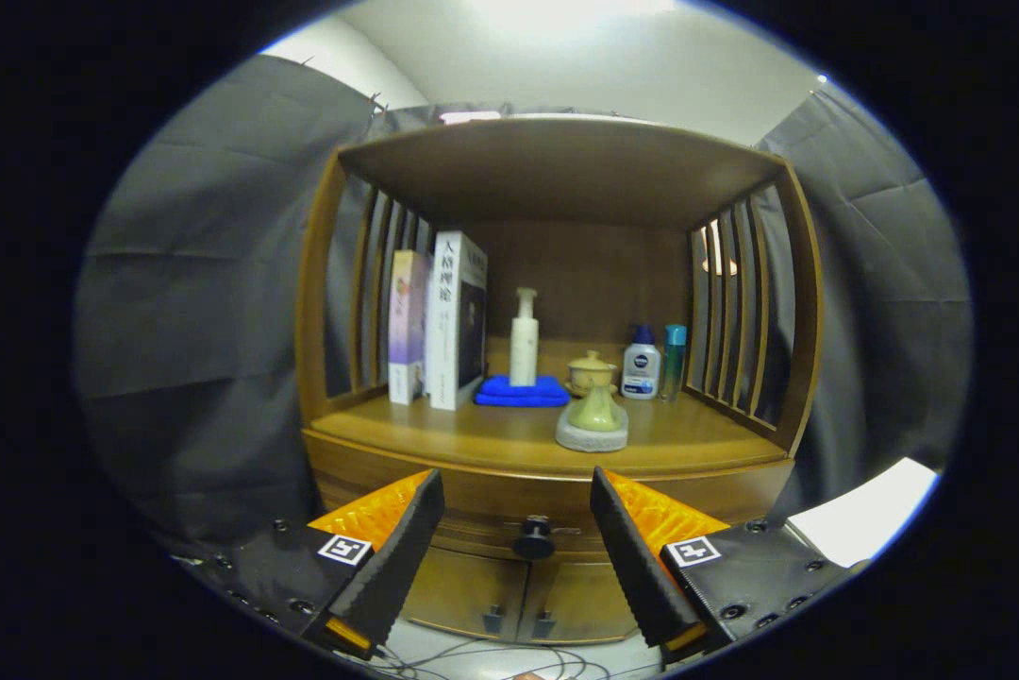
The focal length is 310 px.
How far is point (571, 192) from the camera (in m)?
0.41
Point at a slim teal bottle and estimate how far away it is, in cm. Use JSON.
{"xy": [676, 331], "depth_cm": 44.8}
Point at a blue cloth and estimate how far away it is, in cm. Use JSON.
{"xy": [545, 395], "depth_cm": 43.4}
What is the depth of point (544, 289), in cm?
57.7
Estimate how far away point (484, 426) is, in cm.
33.9
